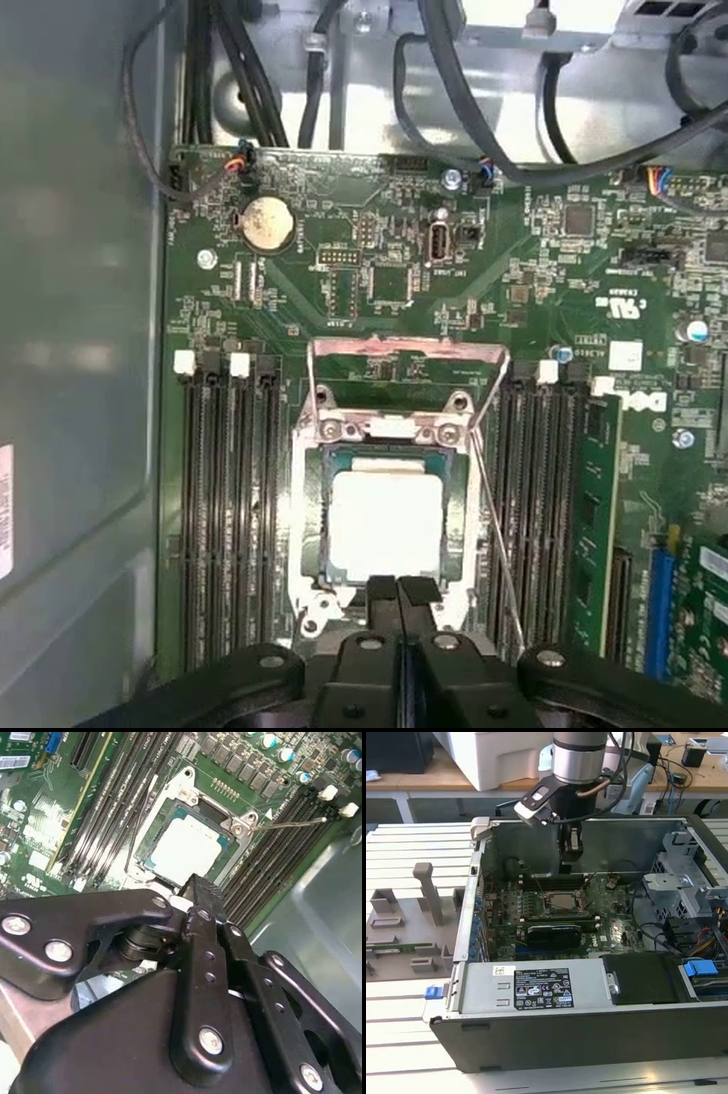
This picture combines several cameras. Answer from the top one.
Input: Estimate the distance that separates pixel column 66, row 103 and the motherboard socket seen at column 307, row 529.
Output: 169 millimeters
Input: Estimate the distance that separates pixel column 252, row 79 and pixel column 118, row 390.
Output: 136 millimeters
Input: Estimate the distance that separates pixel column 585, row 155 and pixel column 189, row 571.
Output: 238 millimeters
